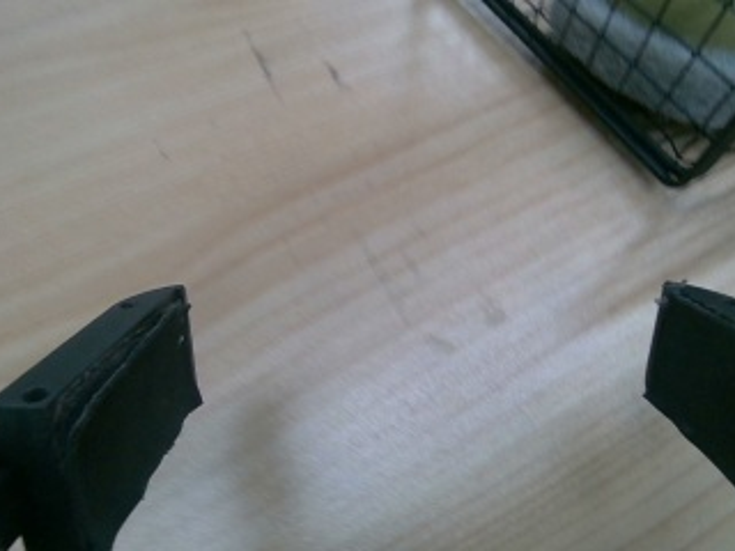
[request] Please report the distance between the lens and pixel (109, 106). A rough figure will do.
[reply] ~7in
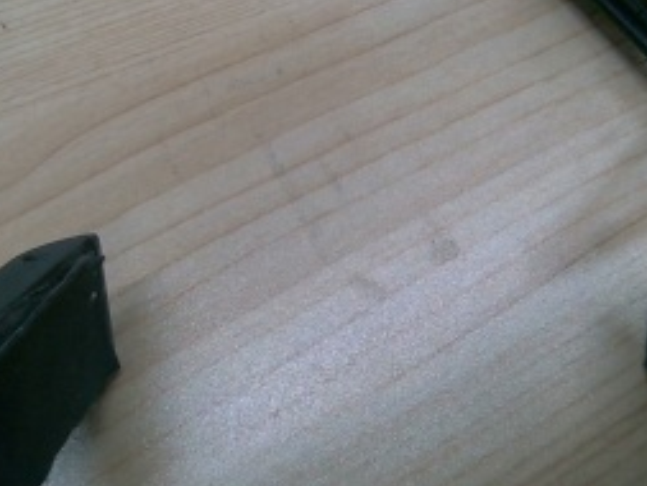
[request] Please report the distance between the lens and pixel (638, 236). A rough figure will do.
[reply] ~4in
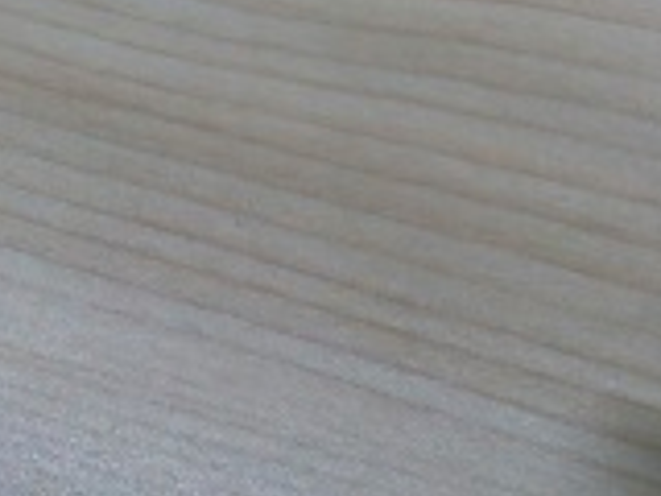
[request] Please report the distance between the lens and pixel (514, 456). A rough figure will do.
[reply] ~4in
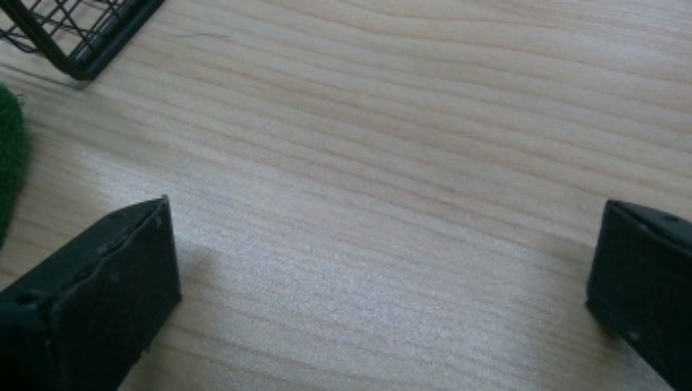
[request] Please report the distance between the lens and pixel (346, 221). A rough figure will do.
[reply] ~4in
